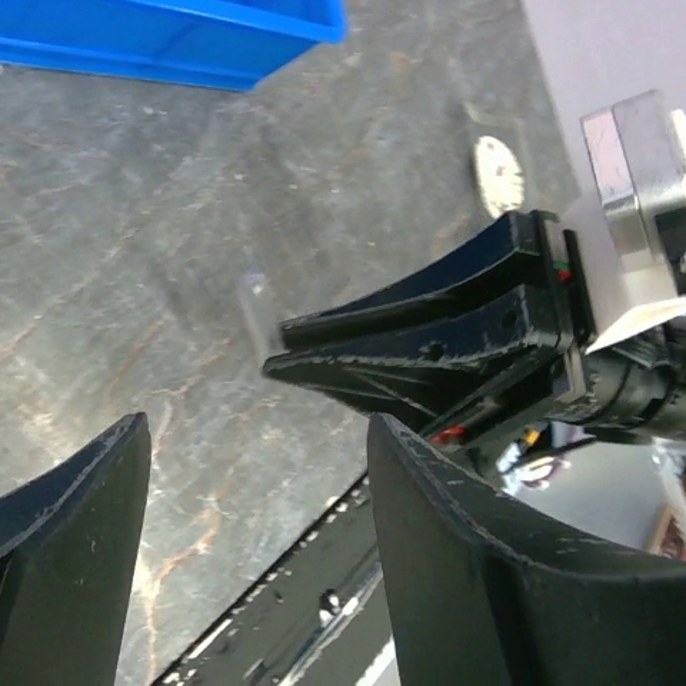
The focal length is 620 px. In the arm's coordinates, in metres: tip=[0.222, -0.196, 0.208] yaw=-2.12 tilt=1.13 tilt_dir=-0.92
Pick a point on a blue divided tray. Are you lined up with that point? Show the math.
Blue divided tray: at (216, 43)
Going straight down, the gripper lands at: (16, 421)
Gap right in the image ≈ 0.082 m
Gap up in the image ≈ 0.204 m
Image right, in the arm's axes = (cos(yaw), sin(yaw)) = (cos(-2.12), sin(-2.12)) = (-0.522, -0.853)
Image up, in the arm's axes = (-sin(yaw), cos(yaw)) = (0.853, -0.522)
Move = gap right * image right + gap up * image up = 0.082 * (-0.522, -0.853) + 0.204 * (0.853, -0.522) = (0.131, -0.176) m
Goal = tip + move = (0.222, -0.196) + (0.131, -0.176) = (0.353, -0.372) m
Length of the move = sqrt(0.131^2 + (-0.176)^2) = 0.219 m
Lined up (within 0.02 m)? 0.219 >= 0.02, so no
